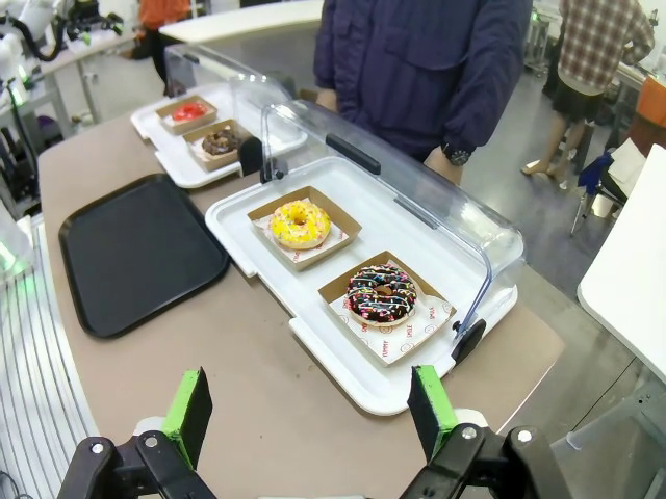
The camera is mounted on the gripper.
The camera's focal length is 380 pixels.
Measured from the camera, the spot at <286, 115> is 538 millimetres away.
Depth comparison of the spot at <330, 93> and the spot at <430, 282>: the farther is the spot at <330, 93>.
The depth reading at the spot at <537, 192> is 2192 millimetres.
